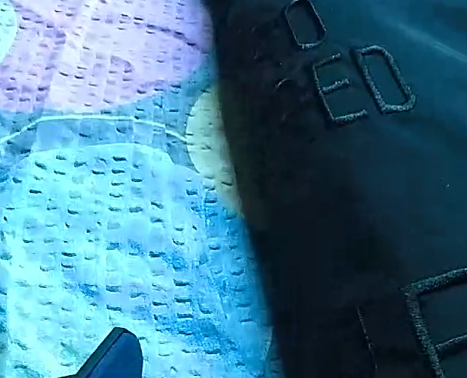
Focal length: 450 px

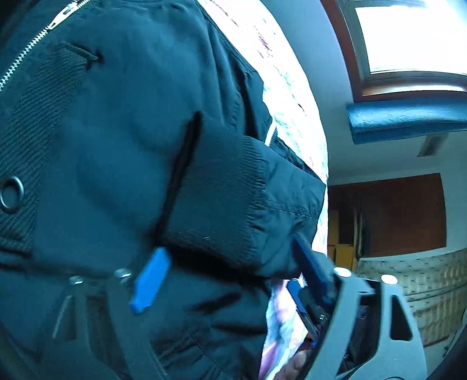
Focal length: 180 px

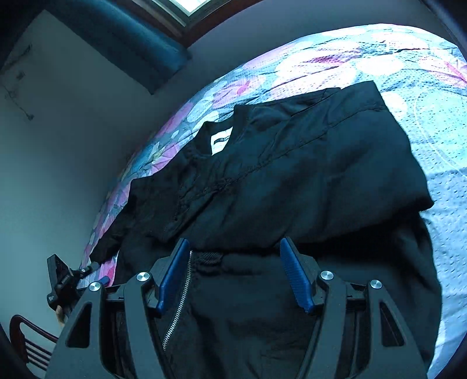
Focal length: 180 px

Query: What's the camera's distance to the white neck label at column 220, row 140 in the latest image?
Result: The white neck label at column 220, row 140 in the latest image appears at a camera distance of 30.6 cm.
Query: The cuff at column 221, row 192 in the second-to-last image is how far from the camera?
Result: From the lens, the cuff at column 221, row 192 in the second-to-last image is about 10.7 cm away.
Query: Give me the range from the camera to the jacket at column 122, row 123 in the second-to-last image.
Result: From the lens, the jacket at column 122, row 123 in the second-to-last image is about 7.3 cm away.
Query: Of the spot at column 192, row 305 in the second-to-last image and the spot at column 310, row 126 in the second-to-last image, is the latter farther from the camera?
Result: Yes
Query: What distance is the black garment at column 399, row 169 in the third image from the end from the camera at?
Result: The photo places the black garment at column 399, row 169 in the third image from the end at a depth of 12.8 cm.
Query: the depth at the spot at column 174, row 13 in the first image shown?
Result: The spot at column 174, row 13 in the first image shown is at a depth of 22.5 cm.
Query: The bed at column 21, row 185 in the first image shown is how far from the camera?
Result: The camera sees the bed at column 21, row 185 in the first image shown at a depth of 14.4 cm.
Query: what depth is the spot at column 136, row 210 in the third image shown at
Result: The distance from the camera to the spot at column 136, row 210 in the third image shown is 35.5 cm.
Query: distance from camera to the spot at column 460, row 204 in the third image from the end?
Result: Relative to the camera, the spot at column 460, row 204 in the third image from the end sits at a depth of 11.9 cm.
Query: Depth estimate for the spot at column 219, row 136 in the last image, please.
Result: The spot at column 219, row 136 in the last image appears at a camera distance of 31.8 cm.
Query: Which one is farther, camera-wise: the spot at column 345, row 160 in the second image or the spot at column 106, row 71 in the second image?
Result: Comparing the spot at column 106, row 71 in the second image and the spot at column 345, row 160 in the second image, the more distant object is the spot at column 345, row 160 in the second image.
